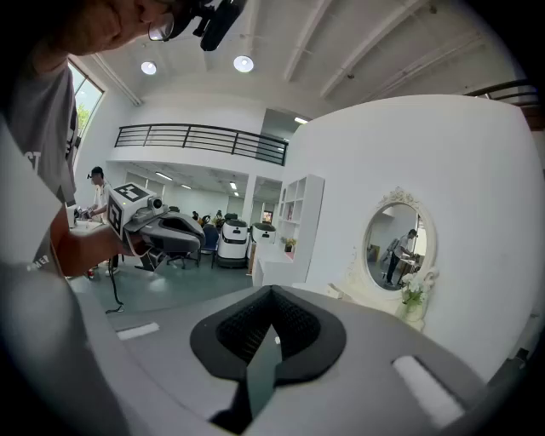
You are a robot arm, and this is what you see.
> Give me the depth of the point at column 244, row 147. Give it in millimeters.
3794mm.
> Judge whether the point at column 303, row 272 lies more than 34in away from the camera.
Yep.
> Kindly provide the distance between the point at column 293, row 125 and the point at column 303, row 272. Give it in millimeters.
5072mm.
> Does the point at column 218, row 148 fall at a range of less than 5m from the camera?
Yep.
